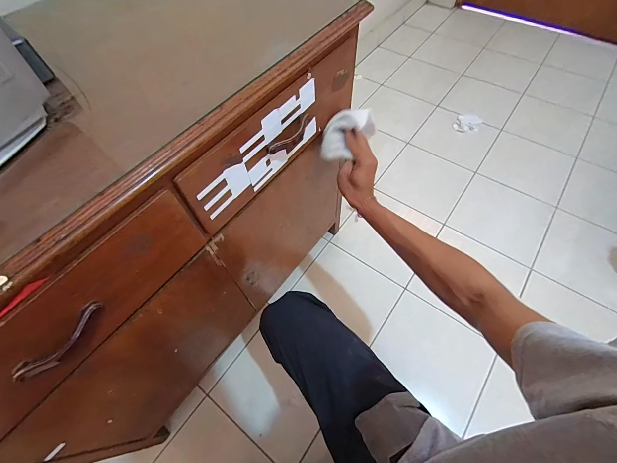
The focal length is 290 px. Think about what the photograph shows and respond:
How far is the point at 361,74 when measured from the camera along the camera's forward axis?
5.036 ft

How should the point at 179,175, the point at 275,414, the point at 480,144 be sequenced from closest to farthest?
the point at 179,175, the point at 275,414, the point at 480,144

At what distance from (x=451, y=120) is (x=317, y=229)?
0.915 metres

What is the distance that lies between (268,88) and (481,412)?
0.894m

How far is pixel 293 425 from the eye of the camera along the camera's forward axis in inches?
30.55

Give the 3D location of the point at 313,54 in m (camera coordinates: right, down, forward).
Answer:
(0.007, -0.251, 0.410)

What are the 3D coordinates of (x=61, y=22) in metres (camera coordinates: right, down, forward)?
(-0.398, -0.338, 0.466)

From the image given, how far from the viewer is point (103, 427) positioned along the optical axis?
49.6 cm

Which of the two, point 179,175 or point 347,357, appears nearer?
point 179,175

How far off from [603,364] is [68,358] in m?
0.531

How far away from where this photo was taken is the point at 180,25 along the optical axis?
0.470 m

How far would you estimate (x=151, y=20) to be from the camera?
47.5 centimetres

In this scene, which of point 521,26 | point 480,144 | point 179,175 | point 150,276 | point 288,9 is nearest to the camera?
point 179,175

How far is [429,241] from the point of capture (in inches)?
19.13

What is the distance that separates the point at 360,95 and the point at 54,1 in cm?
121.4

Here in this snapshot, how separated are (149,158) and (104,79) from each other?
0.193 meters

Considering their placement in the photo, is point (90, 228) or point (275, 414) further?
point (275, 414)

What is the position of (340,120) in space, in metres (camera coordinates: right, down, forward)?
(0.060, -0.211, 0.551)

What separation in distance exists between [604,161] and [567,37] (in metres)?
0.793

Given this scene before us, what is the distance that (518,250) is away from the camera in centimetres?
101.7

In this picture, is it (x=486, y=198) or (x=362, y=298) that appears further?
(x=486, y=198)

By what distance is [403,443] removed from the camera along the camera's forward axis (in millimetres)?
446

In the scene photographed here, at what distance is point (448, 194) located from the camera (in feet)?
3.855
